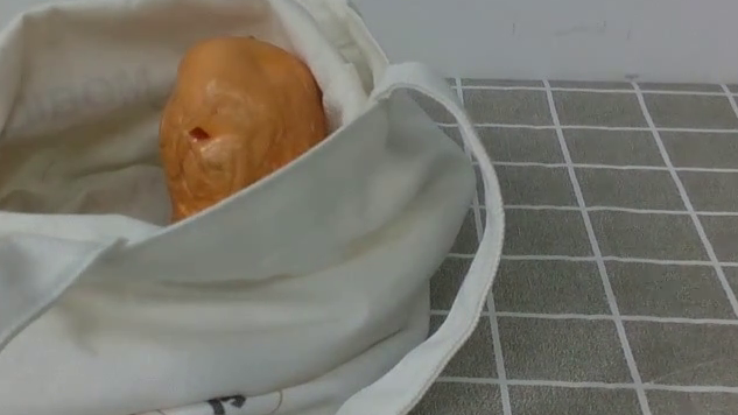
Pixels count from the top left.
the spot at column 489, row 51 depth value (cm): 58.5
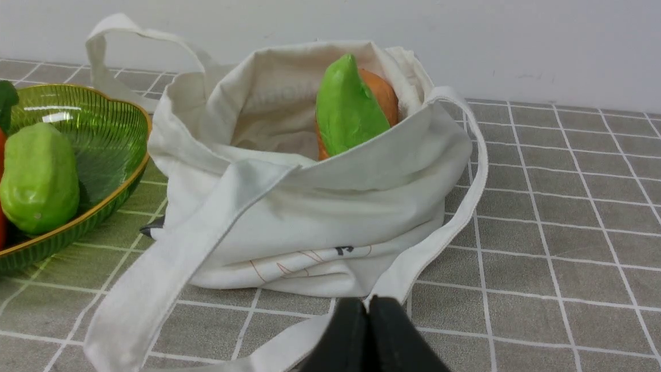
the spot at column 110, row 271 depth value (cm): 34.5
